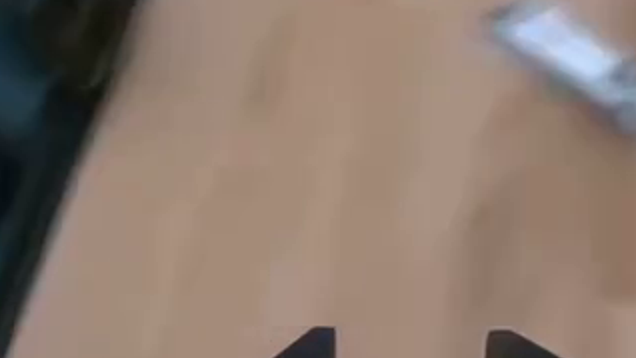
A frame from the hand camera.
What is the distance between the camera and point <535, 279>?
Approx. 21 centimetres
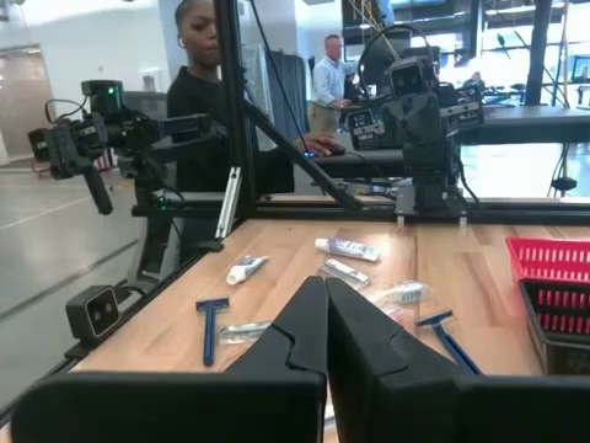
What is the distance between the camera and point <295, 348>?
Approx. 7 centimetres
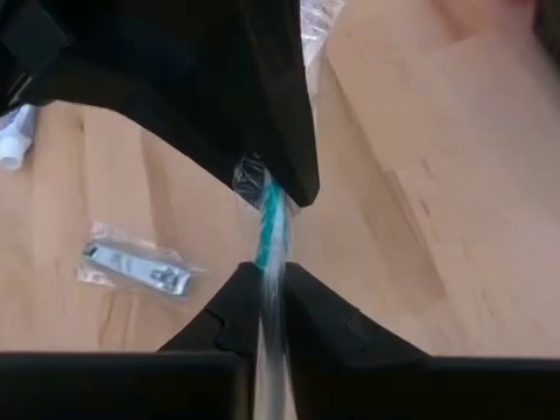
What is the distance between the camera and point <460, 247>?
Approx. 19 centimetres
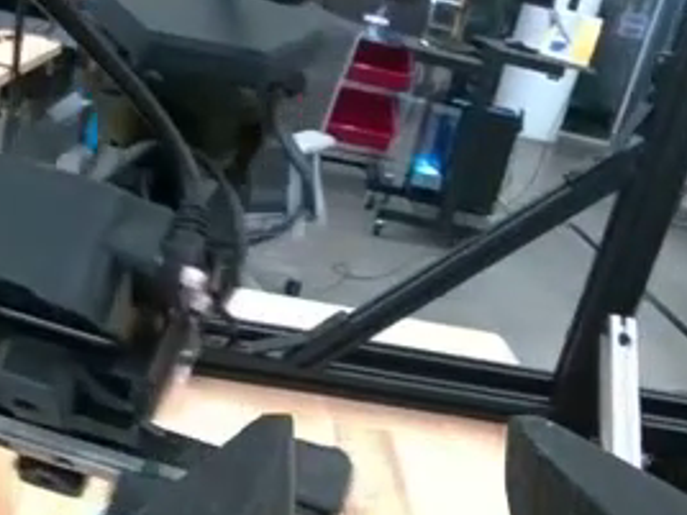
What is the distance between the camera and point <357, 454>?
Approx. 56 centimetres
